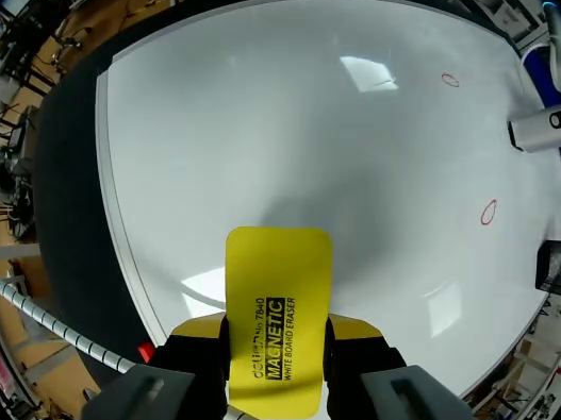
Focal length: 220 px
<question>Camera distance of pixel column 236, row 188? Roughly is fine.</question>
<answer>approximately 159 mm</answer>
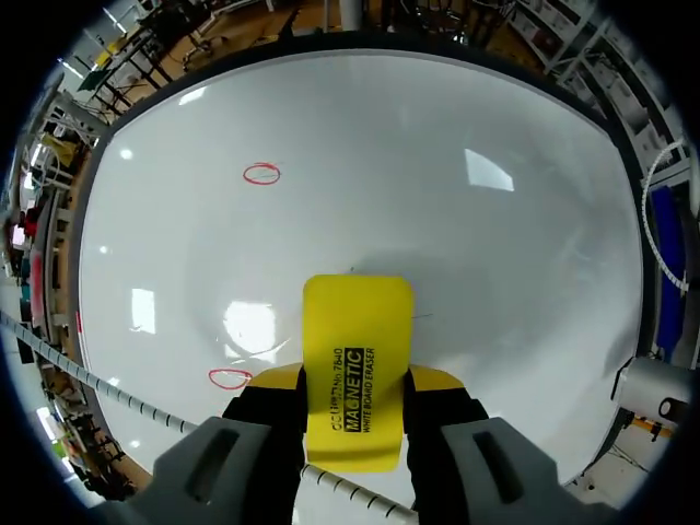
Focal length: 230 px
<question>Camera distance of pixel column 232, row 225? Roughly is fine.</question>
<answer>approximately 150 mm</answer>
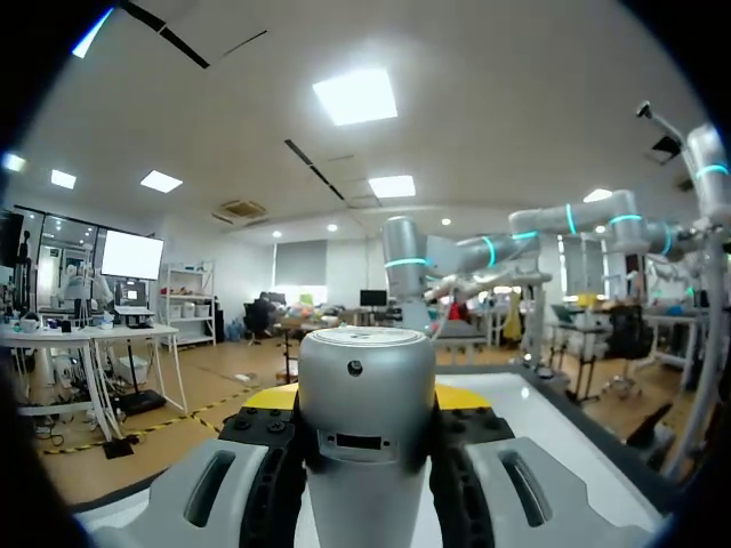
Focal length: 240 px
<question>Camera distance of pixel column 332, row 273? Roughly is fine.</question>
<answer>approximately 5211 mm</answer>
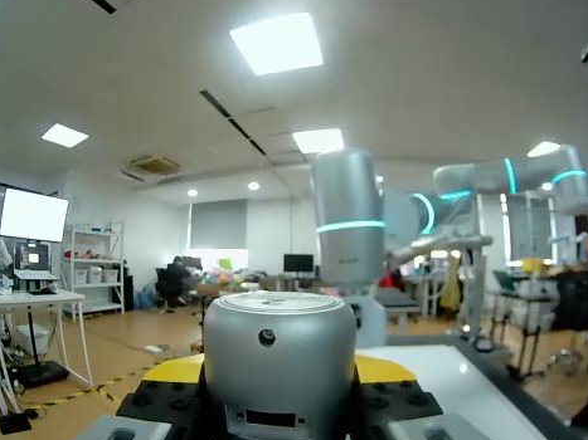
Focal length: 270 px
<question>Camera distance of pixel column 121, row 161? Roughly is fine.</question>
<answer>approximately 3619 mm</answer>
